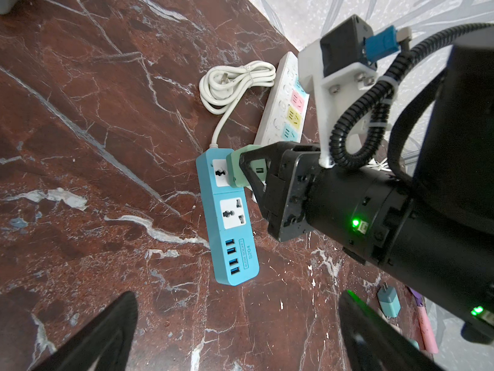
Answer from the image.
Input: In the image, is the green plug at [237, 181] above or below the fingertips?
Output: The green plug at [237, 181] appears above the fingertips in the image.
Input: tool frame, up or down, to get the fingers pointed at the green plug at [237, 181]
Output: In the tool frame, pointing straight at the green plug at [237, 181] requires the gripper to move down.
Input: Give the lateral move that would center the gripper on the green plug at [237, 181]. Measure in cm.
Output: The arm's lateral step to align the jaws with the green plug at [237, 181] is 0.3 cm right.
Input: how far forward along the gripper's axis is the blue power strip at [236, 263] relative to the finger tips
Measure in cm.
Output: Ignoring sideways offset, the blue power strip at [236, 263] is ahead of the fingertips along the gripper's axis by 12.3 cm.
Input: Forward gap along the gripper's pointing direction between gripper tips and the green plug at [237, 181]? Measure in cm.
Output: In the gripper's forward direction, the gap from the tips to the green plug at [237, 181] measures 17.3 cm.
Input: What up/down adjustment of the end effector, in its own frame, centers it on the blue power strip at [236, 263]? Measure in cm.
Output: The up/down offset of the blue power strip at [236, 263] from the tool axis, in the gripper frame, is 10.4 cm down.
